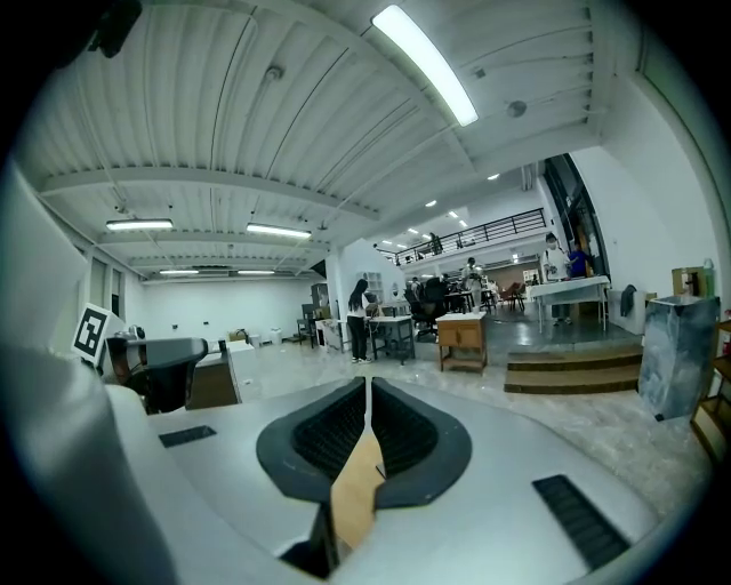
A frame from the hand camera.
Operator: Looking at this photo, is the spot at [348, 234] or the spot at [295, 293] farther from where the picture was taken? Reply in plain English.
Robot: The spot at [295, 293] is the farther one.
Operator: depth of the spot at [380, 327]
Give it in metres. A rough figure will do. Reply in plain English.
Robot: I'd say 3.5 meters.
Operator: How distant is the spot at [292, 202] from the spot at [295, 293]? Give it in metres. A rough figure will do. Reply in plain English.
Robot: Straight line: 4.0 meters.
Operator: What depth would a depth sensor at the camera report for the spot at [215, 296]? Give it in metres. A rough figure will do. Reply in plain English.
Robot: Approximately 4.6 meters.
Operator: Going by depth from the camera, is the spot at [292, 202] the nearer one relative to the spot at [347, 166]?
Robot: Nope.
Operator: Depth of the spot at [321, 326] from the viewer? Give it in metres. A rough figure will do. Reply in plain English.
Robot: The depth is 4.3 meters.
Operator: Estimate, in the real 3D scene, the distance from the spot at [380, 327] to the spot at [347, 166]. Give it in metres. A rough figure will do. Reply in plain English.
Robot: Roughly 2.9 meters in a straight line.
